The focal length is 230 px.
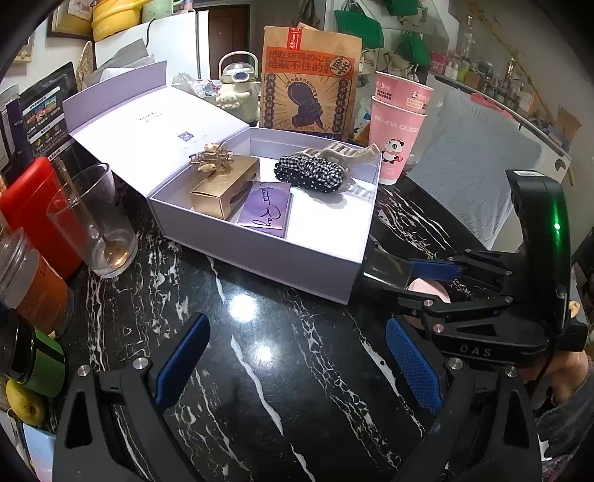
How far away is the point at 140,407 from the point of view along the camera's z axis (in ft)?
0.15

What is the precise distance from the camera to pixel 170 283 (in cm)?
20.5

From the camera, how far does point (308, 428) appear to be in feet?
0.43

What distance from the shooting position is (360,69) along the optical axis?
1.47 meters

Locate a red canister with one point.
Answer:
(33, 207)

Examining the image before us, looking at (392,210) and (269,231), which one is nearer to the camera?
(269,231)

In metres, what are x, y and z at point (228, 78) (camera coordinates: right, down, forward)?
(-0.156, -0.398, 0.396)

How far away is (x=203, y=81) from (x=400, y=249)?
37.28 inches

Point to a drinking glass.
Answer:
[92,222]

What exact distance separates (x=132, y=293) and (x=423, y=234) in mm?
358

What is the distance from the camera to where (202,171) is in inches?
10.10

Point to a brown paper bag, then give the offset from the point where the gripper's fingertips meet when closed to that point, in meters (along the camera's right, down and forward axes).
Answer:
[307, 77], offset (0.018, -0.304, 0.148)

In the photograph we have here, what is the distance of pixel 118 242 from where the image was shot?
0.616 feet

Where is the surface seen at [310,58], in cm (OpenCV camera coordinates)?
(2.2, -29.1, 25.3)

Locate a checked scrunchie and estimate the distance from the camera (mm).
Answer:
[312,171], 273 mm

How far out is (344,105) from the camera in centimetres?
30.9

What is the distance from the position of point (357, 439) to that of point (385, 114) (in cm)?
36.4

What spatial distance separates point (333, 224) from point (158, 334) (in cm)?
22.3

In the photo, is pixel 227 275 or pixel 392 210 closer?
pixel 227 275

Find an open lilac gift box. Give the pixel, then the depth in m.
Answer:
(259, 255), 0.195 m

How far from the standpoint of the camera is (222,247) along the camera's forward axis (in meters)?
0.21

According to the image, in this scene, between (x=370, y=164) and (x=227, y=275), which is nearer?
(x=227, y=275)

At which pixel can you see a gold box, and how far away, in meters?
[222,185], 0.244 meters
